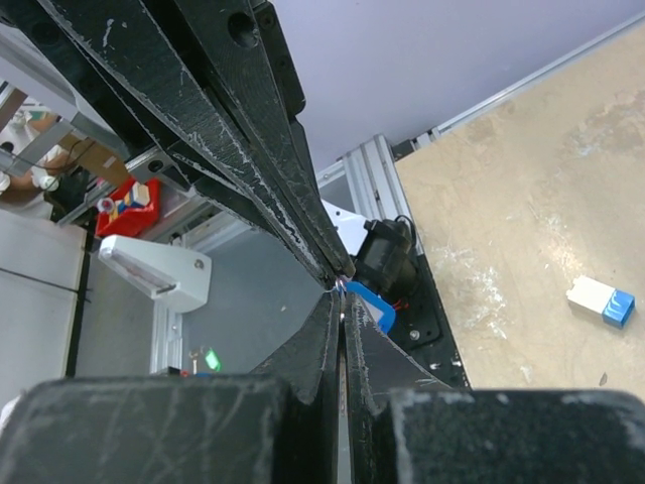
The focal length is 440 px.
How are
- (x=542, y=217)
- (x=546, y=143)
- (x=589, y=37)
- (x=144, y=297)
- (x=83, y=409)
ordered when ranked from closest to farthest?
(x=83, y=409) → (x=542, y=217) → (x=546, y=143) → (x=589, y=37) → (x=144, y=297)

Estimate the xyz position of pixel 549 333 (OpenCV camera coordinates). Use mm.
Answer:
(270, 108, 502)

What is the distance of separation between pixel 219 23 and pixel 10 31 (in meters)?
0.617

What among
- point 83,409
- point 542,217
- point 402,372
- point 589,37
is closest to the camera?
point 83,409

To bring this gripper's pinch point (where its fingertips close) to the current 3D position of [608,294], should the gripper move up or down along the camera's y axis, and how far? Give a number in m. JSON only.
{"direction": "down", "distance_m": 0.029}

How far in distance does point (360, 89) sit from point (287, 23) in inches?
6.16

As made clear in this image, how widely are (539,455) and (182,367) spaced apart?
34.55 inches

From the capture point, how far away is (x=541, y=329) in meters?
0.509

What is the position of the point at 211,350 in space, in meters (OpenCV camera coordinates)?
(-0.202, 0.198, 0.807)

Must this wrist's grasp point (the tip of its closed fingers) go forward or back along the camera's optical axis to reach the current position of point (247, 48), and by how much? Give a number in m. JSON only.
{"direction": "back", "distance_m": 0.020}

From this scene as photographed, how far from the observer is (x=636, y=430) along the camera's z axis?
0.030 meters

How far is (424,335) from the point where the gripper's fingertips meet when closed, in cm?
46.2

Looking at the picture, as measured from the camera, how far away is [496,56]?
27.11 inches

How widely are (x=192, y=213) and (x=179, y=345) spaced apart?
338mm

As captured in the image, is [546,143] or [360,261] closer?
[360,261]

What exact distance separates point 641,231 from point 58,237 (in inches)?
126.35

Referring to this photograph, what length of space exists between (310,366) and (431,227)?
0.601 meters

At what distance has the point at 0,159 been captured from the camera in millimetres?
976

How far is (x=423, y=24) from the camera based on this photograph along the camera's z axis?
2.106 ft

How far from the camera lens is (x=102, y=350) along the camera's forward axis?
2.510m

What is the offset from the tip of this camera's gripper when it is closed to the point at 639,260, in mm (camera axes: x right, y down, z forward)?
(358, -7, 331)

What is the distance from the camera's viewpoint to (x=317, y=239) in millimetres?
140

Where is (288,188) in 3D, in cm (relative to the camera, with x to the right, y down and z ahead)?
(-1.0, -1.6, 13.5)

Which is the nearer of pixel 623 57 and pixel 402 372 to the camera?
pixel 402 372

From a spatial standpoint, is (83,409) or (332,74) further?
(332,74)

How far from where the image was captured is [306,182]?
136 millimetres

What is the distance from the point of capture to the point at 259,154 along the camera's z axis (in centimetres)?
13.4
